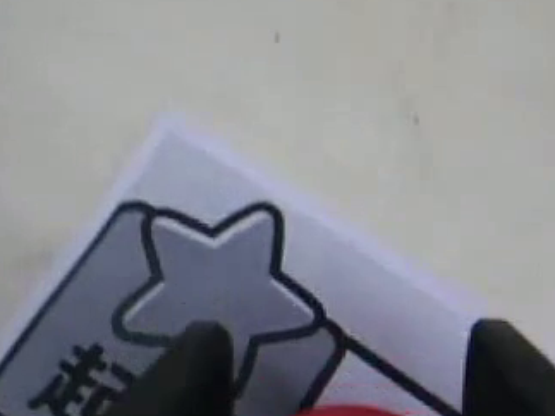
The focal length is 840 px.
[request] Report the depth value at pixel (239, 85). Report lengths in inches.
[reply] Its depth is about 7.0 inches.
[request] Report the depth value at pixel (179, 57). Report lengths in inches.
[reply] Maybe 7.1 inches.
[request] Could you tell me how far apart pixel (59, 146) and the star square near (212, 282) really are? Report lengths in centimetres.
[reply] Around 4.3 centimetres.
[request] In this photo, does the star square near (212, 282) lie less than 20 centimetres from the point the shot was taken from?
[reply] yep
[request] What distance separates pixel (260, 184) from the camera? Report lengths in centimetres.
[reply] Somewhere near 17.2 centimetres.
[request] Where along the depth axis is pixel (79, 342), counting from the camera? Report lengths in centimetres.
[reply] It's about 16.6 centimetres away.
